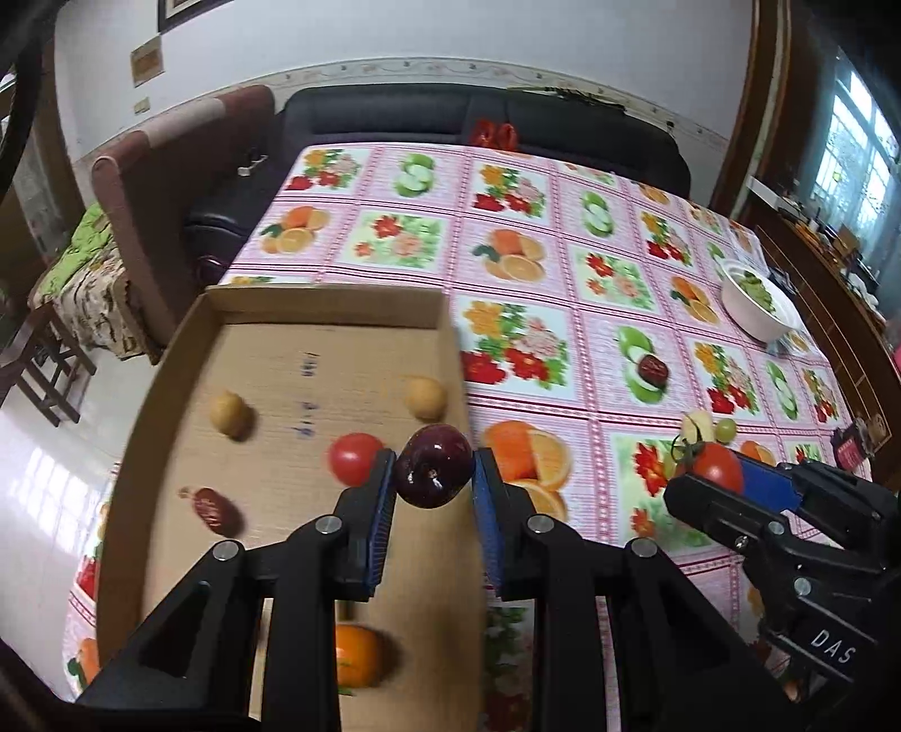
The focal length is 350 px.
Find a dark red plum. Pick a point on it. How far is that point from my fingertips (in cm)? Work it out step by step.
Where the fingertips would meet: pixel (432, 459), depth ≈ 13.1 cm
Dark red plum: pixel (432, 474), depth ≈ 10.9 cm
Ahead = object depth - fingertip depth = 10.9 - 13.1 = -2.2 cm
Right of the fingertips ≈ 0.0 cm
Down from the fingertips ≈ -0.1 cm
Straight-line distance = √(ahead² + right² + down²) = √((-2.2)² + 0.0² + (-0.1)²) = 2.2 cm
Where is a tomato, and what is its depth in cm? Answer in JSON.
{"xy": [353, 458], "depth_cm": 17.6}
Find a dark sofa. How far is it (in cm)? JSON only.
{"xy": [422, 115], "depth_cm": 111.0}
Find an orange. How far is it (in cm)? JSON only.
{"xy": [358, 656], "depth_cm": 11.1}
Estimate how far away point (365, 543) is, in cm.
7.5
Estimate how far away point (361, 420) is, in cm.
22.1
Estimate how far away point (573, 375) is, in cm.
26.2
